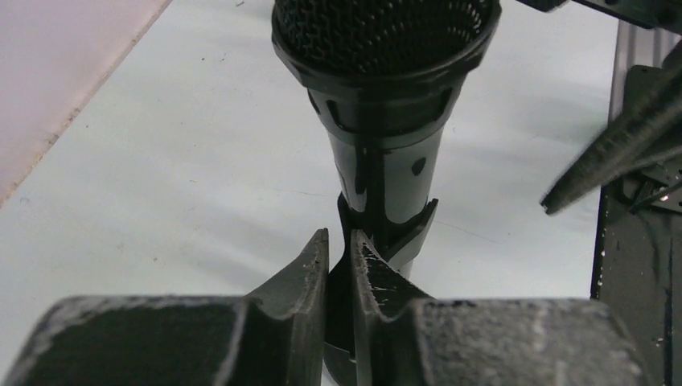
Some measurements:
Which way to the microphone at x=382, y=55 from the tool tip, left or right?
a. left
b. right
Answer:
b. right
